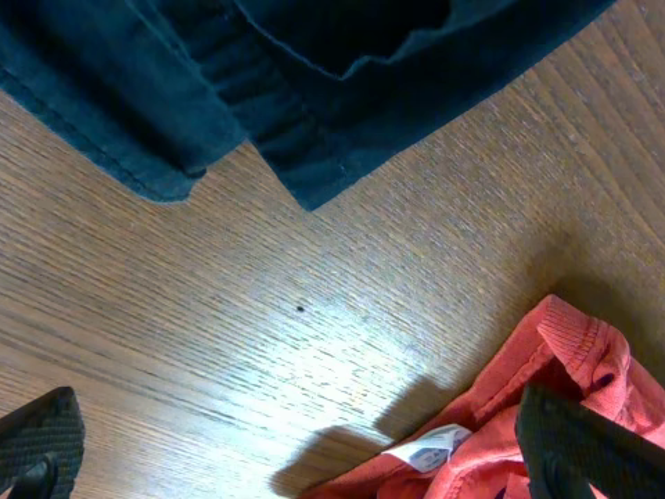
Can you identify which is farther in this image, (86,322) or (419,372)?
(419,372)

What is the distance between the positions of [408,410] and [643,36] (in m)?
0.16

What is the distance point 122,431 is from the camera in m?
0.18

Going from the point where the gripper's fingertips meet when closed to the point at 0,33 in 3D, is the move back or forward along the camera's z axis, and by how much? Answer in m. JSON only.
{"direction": "back", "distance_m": 0.022}

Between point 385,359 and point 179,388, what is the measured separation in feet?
0.27

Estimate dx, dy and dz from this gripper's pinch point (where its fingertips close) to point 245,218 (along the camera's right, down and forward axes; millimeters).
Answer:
(-20, -44, 45)

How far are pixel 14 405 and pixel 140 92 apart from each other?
14.0 cm

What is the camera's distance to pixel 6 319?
0.14 m

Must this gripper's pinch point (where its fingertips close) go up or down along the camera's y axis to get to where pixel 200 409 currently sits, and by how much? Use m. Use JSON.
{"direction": "down", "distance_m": 0.031}

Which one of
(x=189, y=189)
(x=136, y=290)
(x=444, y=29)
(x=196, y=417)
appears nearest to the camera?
(x=444, y=29)

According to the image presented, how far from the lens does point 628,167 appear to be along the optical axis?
0.521 feet

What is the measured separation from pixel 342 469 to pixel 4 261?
16.9 cm

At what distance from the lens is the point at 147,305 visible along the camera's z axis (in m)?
0.15

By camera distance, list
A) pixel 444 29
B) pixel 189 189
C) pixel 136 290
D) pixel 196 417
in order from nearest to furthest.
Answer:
pixel 444 29 → pixel 189 189 → pixel 136 290 → pixel 196 417

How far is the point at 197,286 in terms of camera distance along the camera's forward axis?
0.489 feet

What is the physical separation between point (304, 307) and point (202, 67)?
98 millimetres

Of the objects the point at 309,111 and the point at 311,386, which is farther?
the point at 311,386

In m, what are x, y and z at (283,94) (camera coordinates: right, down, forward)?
(-0.009, -0.029, 0.083)

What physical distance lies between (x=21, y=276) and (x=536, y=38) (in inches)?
5.96

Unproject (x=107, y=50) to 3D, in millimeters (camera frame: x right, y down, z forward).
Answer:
(-43, -38, 83)

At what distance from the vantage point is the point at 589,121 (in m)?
0.15

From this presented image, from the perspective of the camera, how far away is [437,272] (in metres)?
0.17

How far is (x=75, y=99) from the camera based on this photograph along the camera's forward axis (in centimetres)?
8.2

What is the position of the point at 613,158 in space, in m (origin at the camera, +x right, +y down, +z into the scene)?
(0.094, -0.030, 0.156)

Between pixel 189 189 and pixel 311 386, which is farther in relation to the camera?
pixel 311 386

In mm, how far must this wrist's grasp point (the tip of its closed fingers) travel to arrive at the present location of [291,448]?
120

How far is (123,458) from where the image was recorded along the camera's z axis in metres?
0.18
